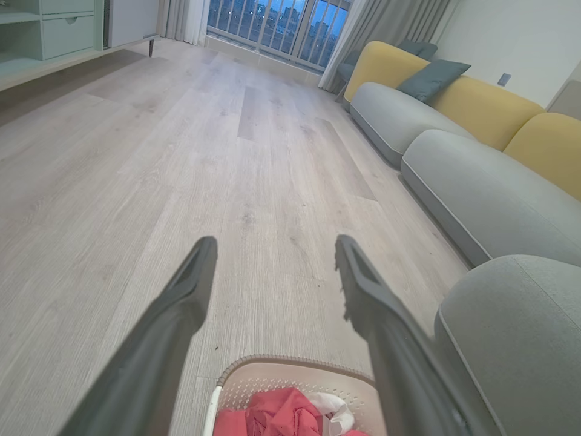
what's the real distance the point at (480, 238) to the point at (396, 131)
41.0 in
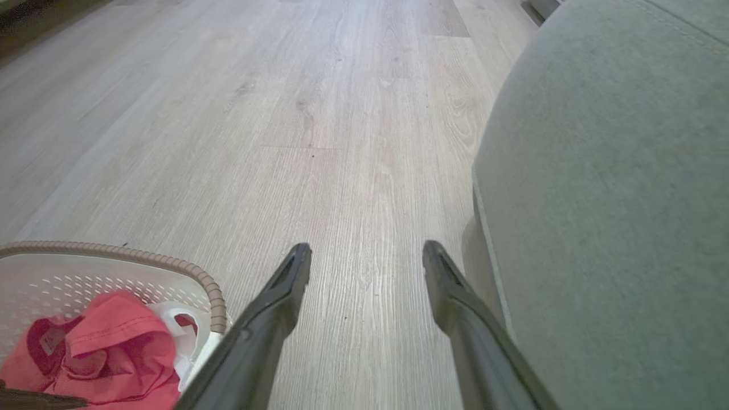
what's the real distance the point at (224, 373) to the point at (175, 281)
10.3 in
